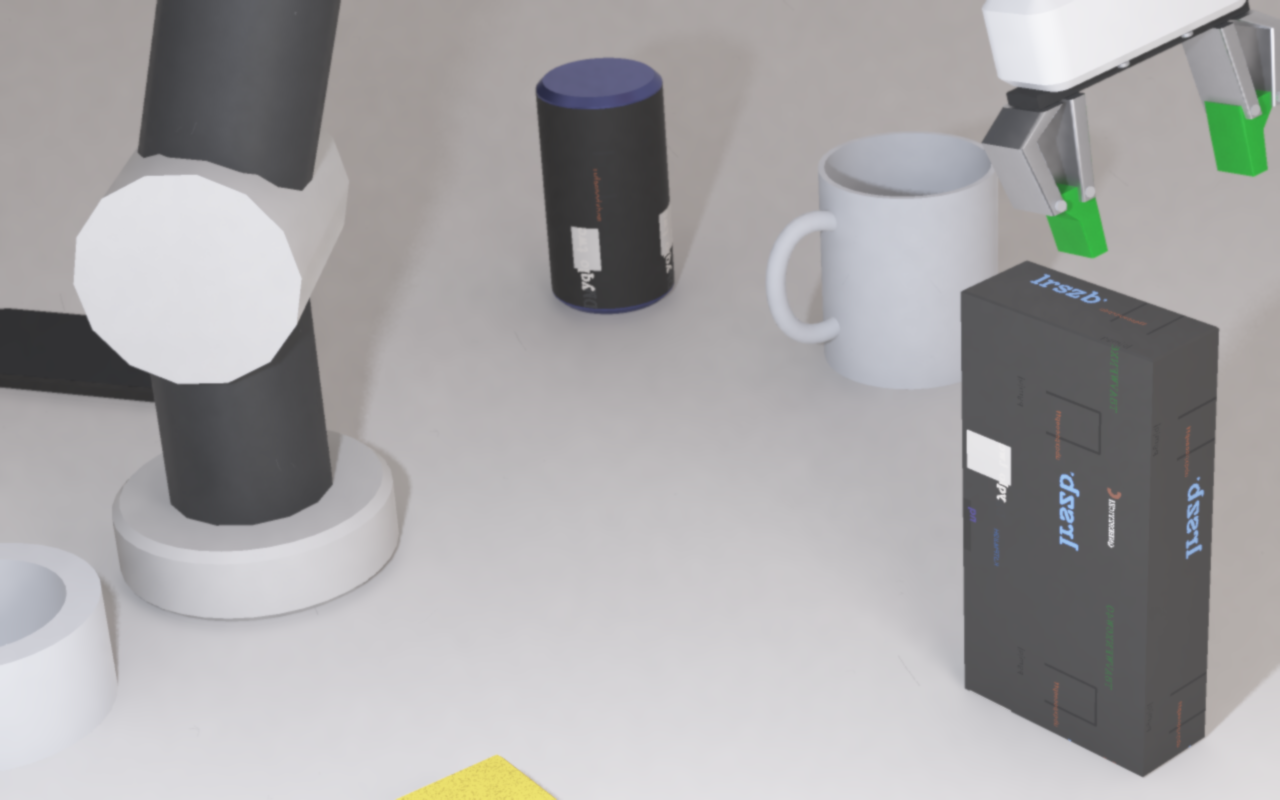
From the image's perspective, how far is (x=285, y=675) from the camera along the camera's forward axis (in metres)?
1.180

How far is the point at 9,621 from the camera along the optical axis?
119.9 centimetres

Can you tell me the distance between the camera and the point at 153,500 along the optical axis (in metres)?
1.252

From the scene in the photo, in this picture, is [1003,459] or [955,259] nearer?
[1003,459]

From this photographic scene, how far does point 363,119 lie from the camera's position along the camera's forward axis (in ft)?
5.781

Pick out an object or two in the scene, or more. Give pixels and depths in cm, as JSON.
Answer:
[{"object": "can", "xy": [606, 184], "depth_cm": 144.3}, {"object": "box", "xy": [1088, 511], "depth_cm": 104.7}]

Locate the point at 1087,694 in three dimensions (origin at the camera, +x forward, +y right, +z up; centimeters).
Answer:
(108.2, 17.2, -11.4)

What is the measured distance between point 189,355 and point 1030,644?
0.367m

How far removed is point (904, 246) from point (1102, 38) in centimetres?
26.6

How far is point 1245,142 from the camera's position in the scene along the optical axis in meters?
1.158

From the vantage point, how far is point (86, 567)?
1.174 meters

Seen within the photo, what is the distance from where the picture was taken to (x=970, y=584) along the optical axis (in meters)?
1.112

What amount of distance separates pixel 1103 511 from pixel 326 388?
19.96 inches

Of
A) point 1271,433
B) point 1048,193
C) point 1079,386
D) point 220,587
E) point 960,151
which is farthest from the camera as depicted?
point 960,151

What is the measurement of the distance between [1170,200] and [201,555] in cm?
63.2

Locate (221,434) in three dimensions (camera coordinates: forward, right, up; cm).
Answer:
(120.6, -18.0, -1.5)

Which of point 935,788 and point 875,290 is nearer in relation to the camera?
point 935,788

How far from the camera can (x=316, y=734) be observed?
3.734ft
